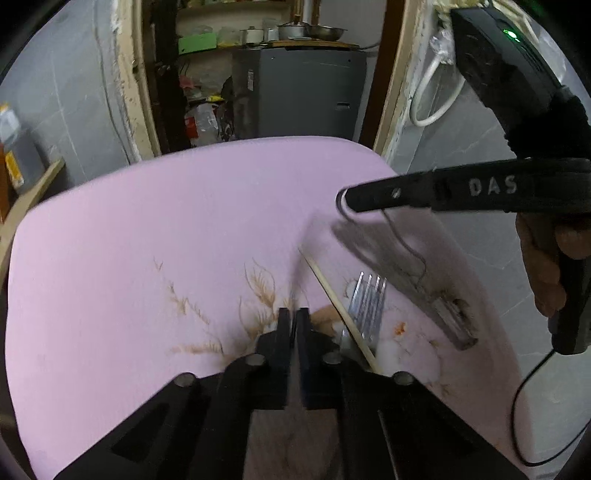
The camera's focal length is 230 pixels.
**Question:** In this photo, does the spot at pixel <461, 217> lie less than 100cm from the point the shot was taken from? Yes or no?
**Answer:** Yes.

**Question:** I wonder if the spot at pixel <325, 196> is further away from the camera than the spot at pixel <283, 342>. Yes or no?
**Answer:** Yes.

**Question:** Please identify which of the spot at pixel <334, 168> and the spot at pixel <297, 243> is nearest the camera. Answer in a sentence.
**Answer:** The spot at pixel <297, 243> is nearer the lens.

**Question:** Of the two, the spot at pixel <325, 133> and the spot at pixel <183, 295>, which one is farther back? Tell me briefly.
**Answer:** the spot at pixel <325, 133>

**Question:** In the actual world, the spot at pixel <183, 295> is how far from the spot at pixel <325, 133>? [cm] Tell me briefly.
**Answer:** approx 102.7cm

